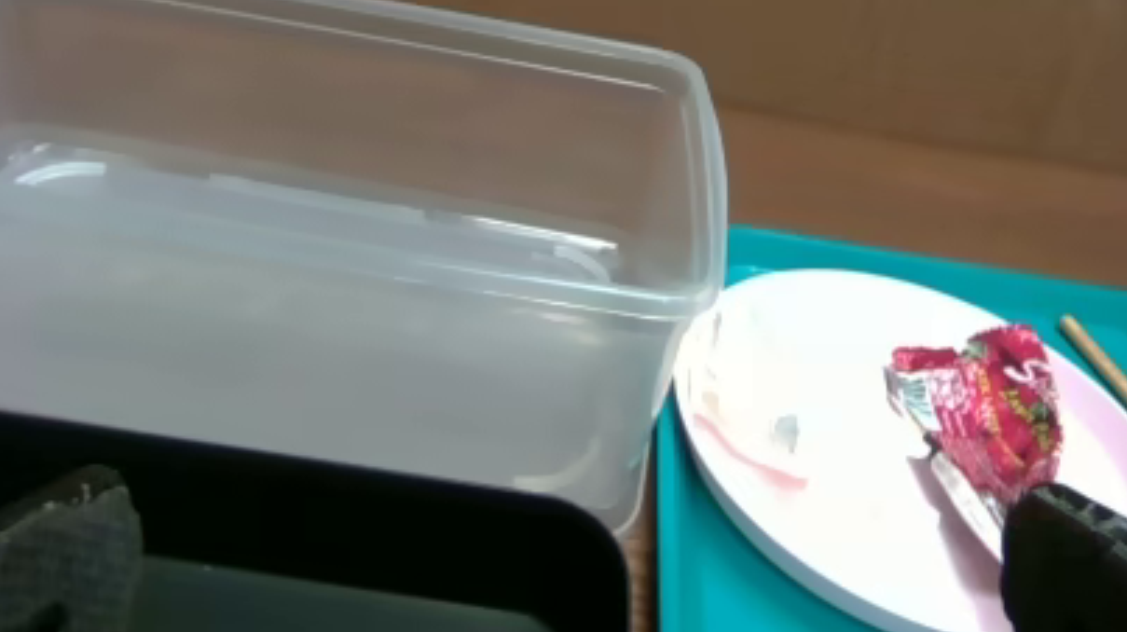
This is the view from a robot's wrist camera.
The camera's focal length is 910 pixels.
<question>left or right: which way must the crinkled red snack wrapper shift to be centred horizontally in the frame?</question>
<answer>left</answer>
<question>Is the crinkled red snack wrapper thinner than 0.031 metres across? Write 1 for yes and 0 for no.</question>
<answer>0</answer>
<question>The location of the crinkled red snack wrapper at 980,392: how do I move the small plate at 848,518 there, using the camera's left/right, up/down and forward/back? I need it in metres. Count left and down and forward as positive.</question>
<answer>-0.058, -0.037, 0.028</answer>
